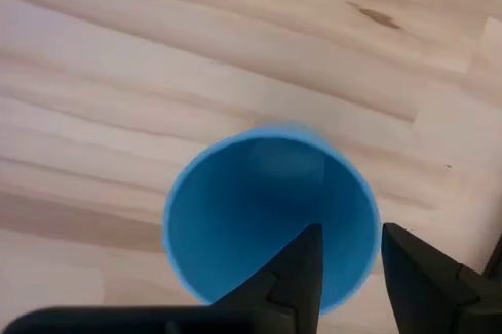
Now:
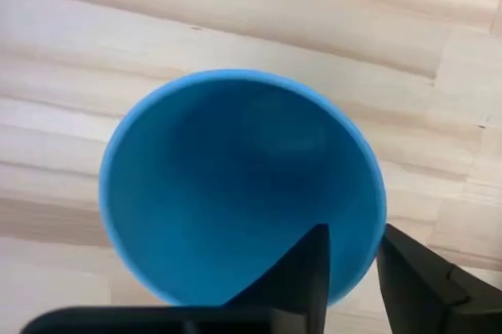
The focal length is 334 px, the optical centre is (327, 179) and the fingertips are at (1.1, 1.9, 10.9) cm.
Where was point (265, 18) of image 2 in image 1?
[273, 60]
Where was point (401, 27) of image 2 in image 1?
[387, 78]
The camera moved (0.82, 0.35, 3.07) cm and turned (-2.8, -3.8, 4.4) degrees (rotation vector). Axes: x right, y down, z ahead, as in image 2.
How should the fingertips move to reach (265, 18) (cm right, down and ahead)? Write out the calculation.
Same point in image 1: (273, 60)
Lens distortion: small
Corrected for the turn = (273, 60) rotated by (2.8, 3.8, -4.4) degrees = (285, 46)
Parallax in y = 46 - 18 = 28 px
Pixels from centre = 46 - 179 = -133 px
Depth = (focal length * move down - pixels from centre * move ahead) / parallax = (334 * 0.35 - (-133) * 3.07) / 28 = (116.9 - (-408.31)) / 28 = 525.21 / 28 = 18.8 cm
Right of the camera = (x - centre x) * depth / focal length = (265 - 327) * 18.8 / 334 = -3.5 cm
Down from the camera = (y - centre y) * depth / focal length = (18 - 179) * 18.8 / 334 = -9.1 cm
Offset = (right, down, depth) - fingertips = (-3.5, -9.1, 18.8) - (1.1, 1.9, 10.9) = (-4.6, -11.0, 7.9) cm
Between the fingers? no
